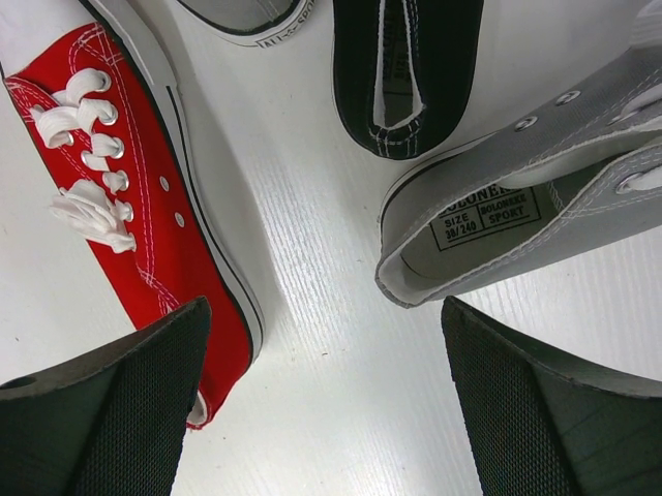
**Suppose the image is rotated 180 degrees. Which of the grey sneaker at (564, 183) or the grey shoe at (249, 23) would end up nearer the bottom edge?
A) the grey sneaker B) the grey shoe**
B)

**Seen from the wrist camera, if a straight sideways move brings the gripper against the grey sneaker at (564, 183), which side of the grey sneaker at (564, 183), left or right, stays untouched?
A) right B) left**
A)

**Copying the photo's arrangement of the red shoe at (97, 102) and the grey shoe at (249, 23) onto a shelf, which side would the red shoe at (97, 102) occupy, left or right?
A) right B) left**
B)

**To get the grey sneaker at (564, 183) sliding toward the grey shoe at (249, 23), which side of it do I hit, left or right, camera view?
A) right B) left**
A)

**If you slide a card upward over the picture from the bottom, which of the grey sneaker at (564, 183) or the red shoe at (97, 102) disappears sooner?
A) the red shoe B) the grey sneaker**
B)

